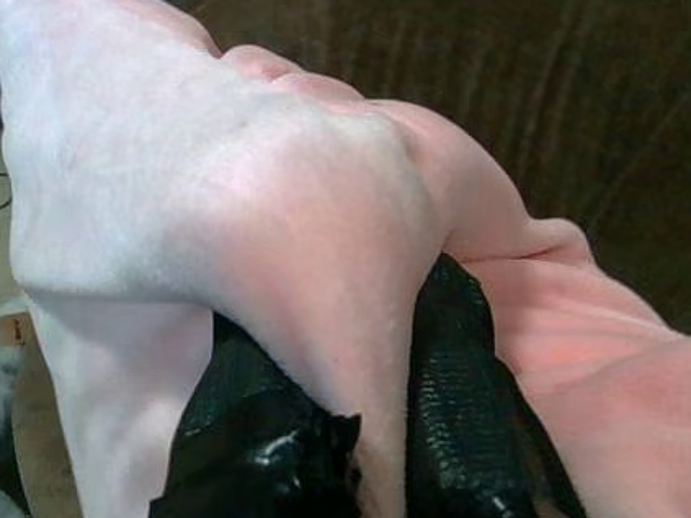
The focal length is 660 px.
Checking pixel <110, 268> against pixel <177, 61>, the one with less depth is pixel <110, 268>.
Pixel <438, 453> is at a depth of 0.061 meters.
From where the picture was taken, pixel <85, 92> is about 0.126 meters away.
The camera sees pixel <435, 77> at a depth of 0.747 meters.
The depth of pixel <84, 102> is 0.123 meters.
The distance between the lens and pixel <151, 30> is 0.138 meters.
